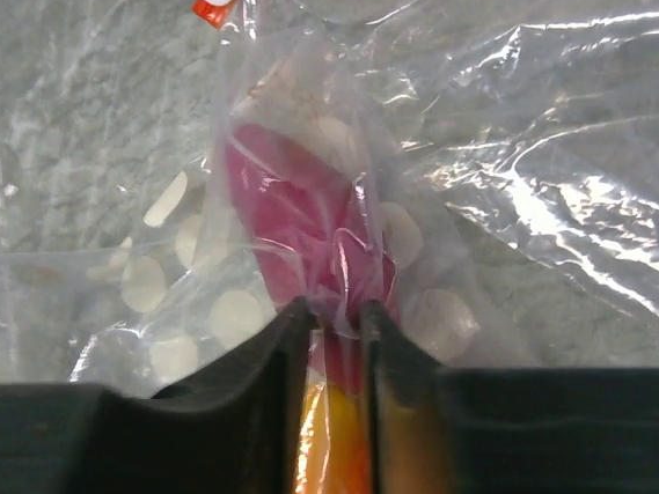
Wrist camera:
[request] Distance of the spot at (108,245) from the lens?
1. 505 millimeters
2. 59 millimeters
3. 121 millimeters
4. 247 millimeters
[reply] 4
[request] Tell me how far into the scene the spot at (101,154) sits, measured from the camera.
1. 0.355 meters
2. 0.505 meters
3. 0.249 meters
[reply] 3
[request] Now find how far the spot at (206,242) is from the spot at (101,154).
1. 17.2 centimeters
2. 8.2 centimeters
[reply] 2
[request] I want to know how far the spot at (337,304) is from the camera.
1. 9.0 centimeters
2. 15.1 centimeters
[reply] 2
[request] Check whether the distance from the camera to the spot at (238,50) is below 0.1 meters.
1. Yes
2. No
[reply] 2
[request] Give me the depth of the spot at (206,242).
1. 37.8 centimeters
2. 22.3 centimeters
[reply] 2
